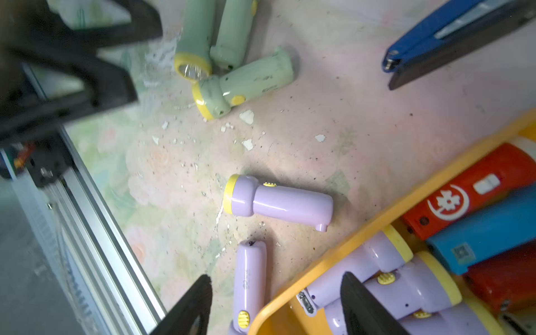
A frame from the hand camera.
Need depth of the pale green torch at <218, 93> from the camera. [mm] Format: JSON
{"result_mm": 222}
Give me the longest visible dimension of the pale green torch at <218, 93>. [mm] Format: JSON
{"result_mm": 120}
